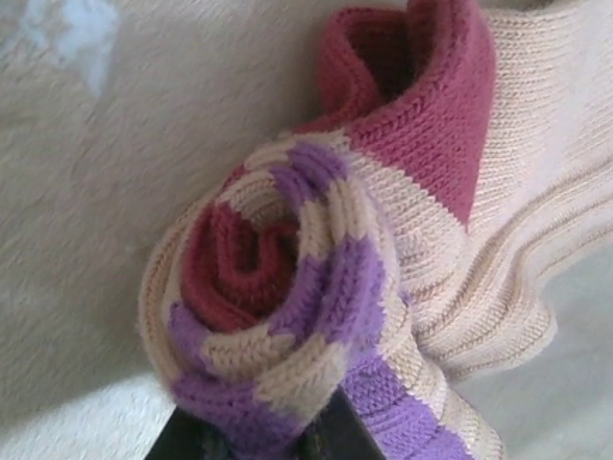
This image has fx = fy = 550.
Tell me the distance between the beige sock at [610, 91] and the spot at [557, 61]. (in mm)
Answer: Somewhere around 38 millimetres.
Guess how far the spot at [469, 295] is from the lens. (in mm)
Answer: Estimated at 122 millimetres.
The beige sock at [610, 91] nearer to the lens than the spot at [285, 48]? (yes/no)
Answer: No.
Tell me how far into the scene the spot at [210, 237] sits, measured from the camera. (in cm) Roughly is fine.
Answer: Roughly 8 centimetres.
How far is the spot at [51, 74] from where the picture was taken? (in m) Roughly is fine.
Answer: It's about 0.08 metres away.
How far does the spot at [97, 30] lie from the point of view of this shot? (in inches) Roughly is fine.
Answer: Approximately 3 inches.
